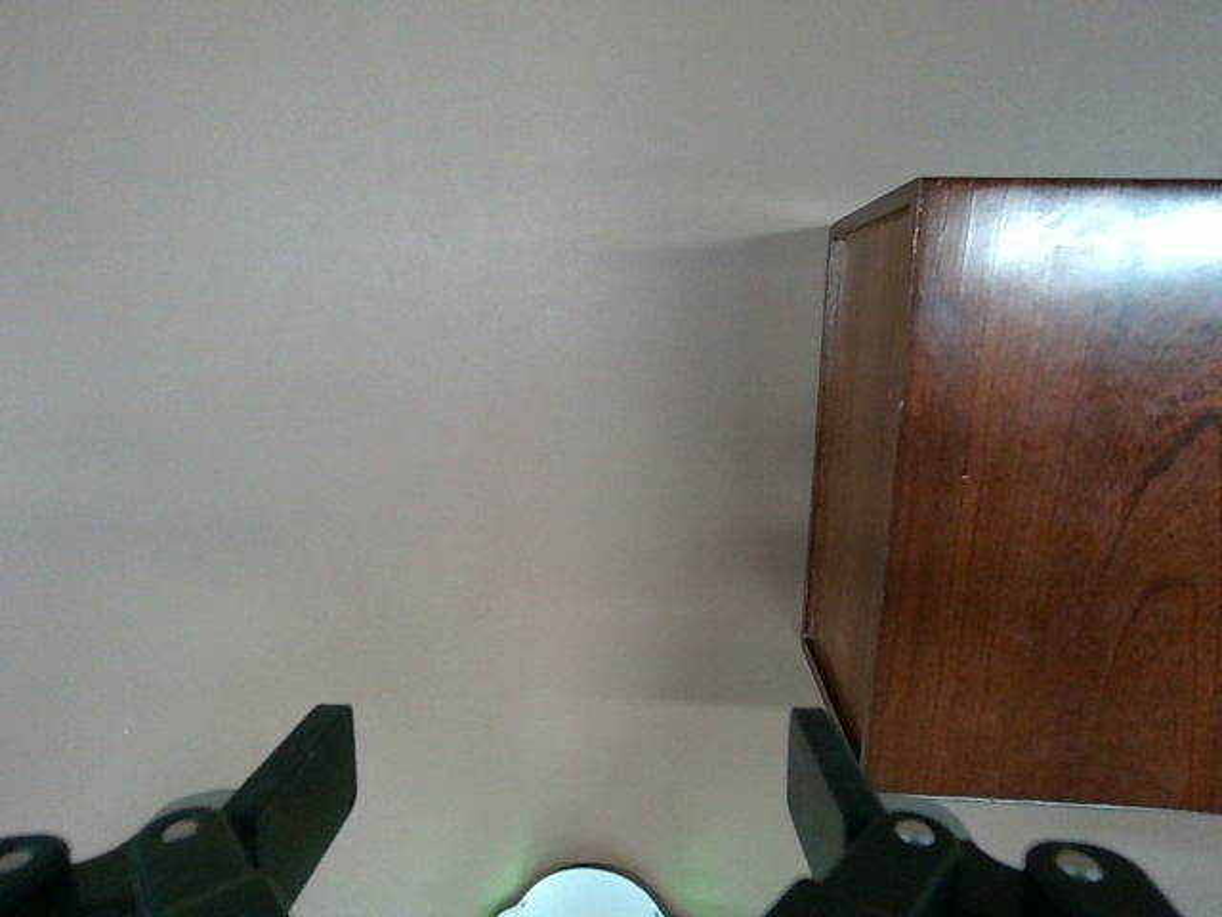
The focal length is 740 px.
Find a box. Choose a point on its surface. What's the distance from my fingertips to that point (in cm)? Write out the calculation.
Where the fingertips would meet: pixel (570, 746), depth ≈ 16.4 cm
Box: pixel (1032, 480), depth ≈ 38.9 cm
Ahead = object depth − fingertip depth = 38.9 − 16.4 = 22.5 cm
Right of the fingertips ≈ 23.0 cm
Down from the fingertips ≈ -5.5 cm
Straight-line distance = √(ahead² + right² + down²) = √(22.5² + 23.0² + (-5.5)²) = 32.6 cm
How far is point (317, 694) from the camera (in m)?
0.677
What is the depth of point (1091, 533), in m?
0.393
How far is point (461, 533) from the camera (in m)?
0.638
